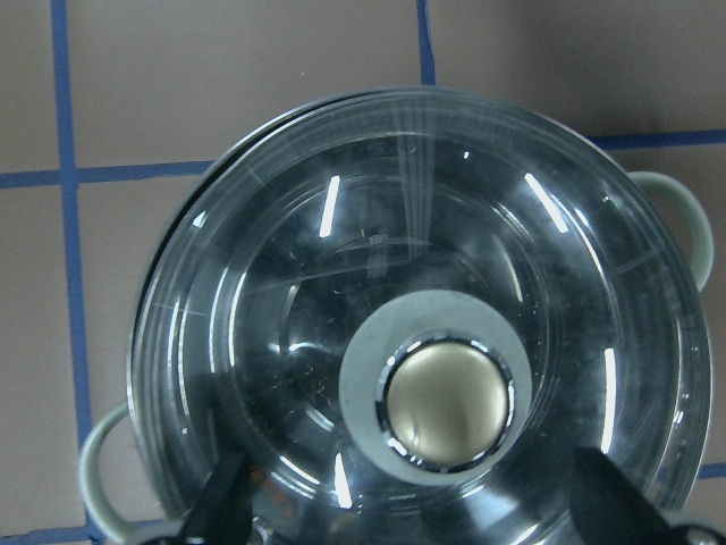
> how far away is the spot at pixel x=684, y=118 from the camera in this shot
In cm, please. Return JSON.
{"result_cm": 37.0}
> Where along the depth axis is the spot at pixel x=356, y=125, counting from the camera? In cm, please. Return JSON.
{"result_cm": 21.4}
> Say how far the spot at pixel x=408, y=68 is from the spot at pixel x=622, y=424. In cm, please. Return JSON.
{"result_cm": 25.9}
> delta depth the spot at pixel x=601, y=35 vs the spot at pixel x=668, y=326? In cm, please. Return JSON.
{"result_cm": 14.6}
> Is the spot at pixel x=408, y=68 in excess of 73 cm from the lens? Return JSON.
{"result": false}
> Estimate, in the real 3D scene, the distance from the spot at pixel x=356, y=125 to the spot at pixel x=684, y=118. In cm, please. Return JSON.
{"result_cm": 28.2}
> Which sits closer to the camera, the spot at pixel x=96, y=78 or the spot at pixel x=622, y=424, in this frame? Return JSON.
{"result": "spot at pixel x=622, y=424"}
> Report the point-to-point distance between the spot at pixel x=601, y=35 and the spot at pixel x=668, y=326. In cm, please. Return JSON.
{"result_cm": 24.2}
